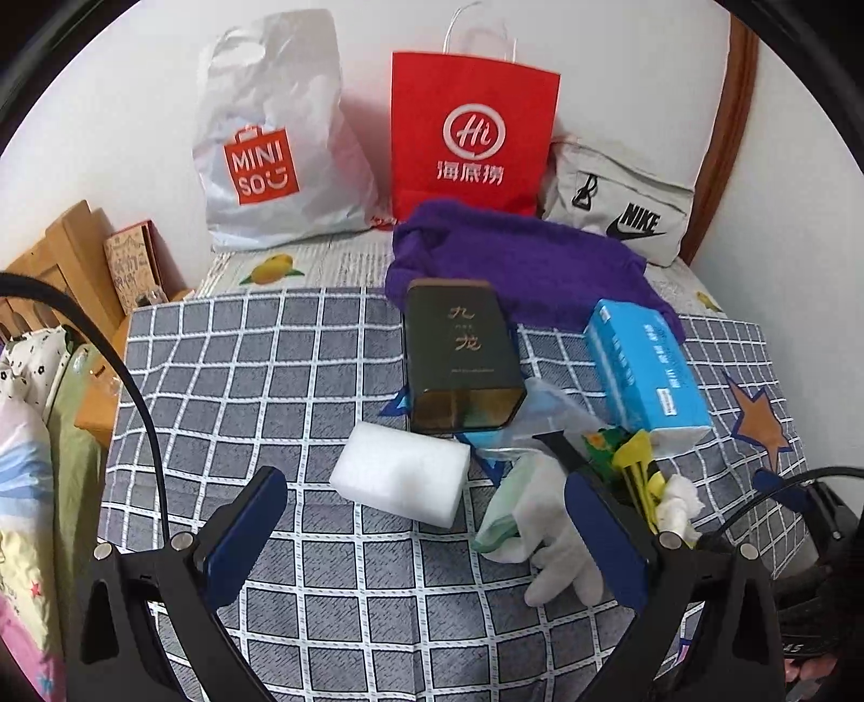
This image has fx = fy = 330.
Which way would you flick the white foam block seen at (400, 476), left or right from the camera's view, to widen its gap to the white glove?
Left
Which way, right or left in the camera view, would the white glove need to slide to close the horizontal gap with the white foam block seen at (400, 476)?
Left
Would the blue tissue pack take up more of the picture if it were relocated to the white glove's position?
Yes
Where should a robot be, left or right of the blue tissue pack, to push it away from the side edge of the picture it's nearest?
Right
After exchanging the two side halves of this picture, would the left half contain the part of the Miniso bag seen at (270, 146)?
No
